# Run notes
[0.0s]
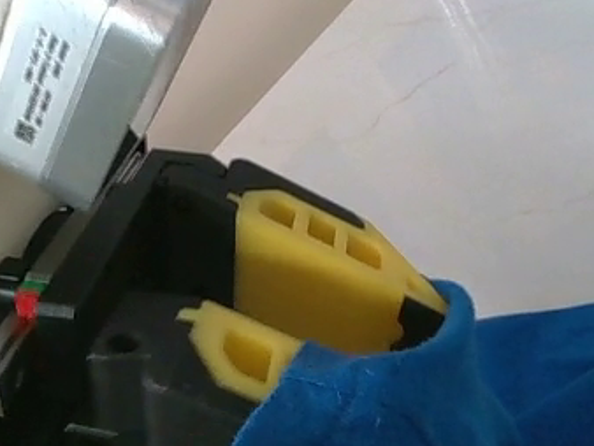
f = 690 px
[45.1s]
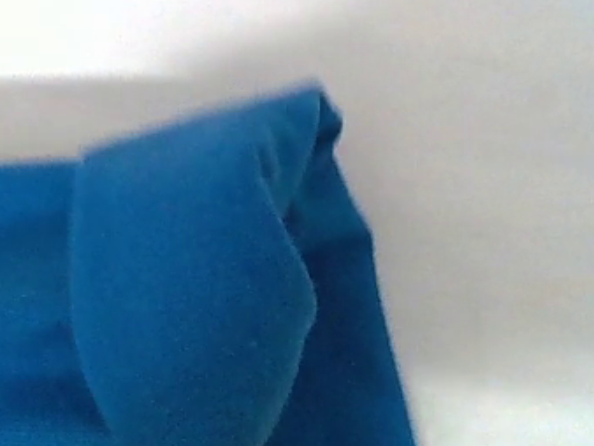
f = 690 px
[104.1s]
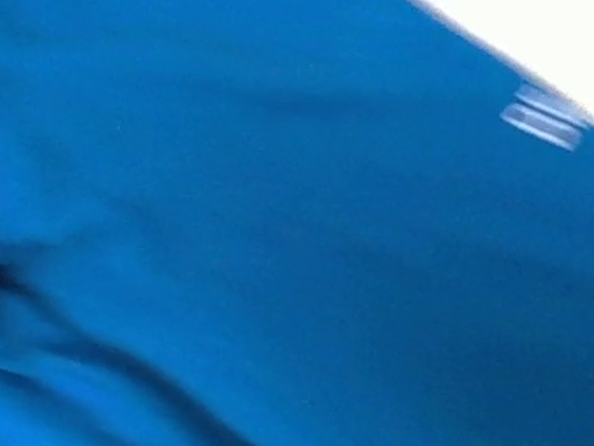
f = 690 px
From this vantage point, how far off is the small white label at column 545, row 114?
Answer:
~8.1 inches.
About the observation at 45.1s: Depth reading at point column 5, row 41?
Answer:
~5.7 inches.
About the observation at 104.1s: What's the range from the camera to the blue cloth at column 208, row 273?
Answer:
~7.9 inches.
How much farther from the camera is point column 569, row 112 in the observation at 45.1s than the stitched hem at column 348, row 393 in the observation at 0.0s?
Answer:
0.9 inches.
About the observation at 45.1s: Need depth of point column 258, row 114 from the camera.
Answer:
~5.2 inches.
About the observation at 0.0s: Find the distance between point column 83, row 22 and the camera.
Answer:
~4.1 inches.
